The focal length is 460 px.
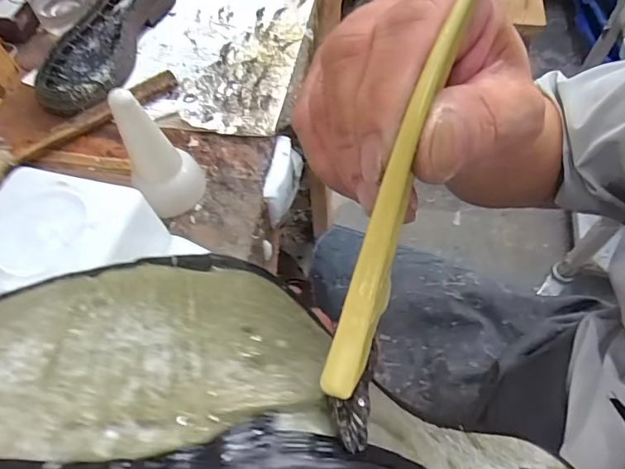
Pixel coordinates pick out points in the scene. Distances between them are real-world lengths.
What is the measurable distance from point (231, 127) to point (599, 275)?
449mm

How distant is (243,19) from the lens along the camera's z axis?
592 mm

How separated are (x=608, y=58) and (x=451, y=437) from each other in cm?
104.7

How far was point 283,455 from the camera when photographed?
0.324 ft

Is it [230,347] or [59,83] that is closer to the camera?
[230,347]

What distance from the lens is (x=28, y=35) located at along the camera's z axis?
598 mm

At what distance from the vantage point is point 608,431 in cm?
29.4

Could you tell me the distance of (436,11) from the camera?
0.112m

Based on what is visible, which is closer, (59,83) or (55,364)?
(55,364)

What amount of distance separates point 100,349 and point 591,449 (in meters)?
0.299

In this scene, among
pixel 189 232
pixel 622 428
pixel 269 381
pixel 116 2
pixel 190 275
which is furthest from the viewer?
pixel 116 2

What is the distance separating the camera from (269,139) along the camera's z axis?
49.9 centimetres

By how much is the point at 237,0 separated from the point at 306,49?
14.5cm

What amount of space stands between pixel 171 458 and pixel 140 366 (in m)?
0.025

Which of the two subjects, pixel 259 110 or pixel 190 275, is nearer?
pixel 190 275

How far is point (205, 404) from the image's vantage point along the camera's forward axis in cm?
10.6

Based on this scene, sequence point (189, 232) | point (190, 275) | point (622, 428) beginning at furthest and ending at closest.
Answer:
point (189, 232)
point (622, 428)
point (190, 275)

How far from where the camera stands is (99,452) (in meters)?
0.098

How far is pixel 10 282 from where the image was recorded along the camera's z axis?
313mm

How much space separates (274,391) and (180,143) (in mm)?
445

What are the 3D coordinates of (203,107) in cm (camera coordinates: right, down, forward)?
(-12.6, -14.8, 52.3)

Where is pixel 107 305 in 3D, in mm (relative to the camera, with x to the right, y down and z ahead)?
(-59, 20, 139)

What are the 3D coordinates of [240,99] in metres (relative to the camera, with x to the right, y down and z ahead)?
(-0.085, -0.159, 0.526)
